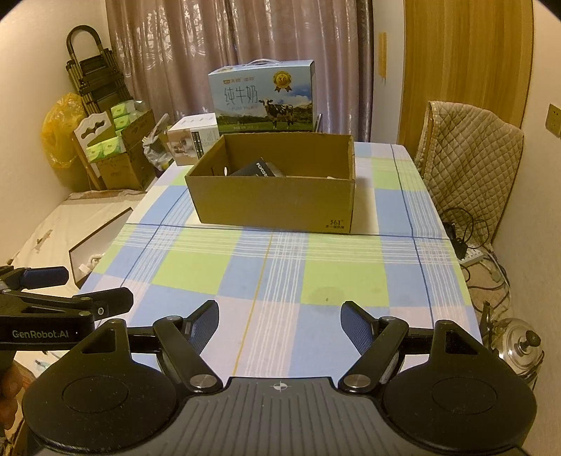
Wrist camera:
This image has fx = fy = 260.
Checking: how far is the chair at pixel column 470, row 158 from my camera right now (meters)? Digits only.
0.664
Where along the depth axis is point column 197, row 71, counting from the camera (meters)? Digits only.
1.403
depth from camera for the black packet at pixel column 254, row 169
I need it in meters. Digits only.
0.549
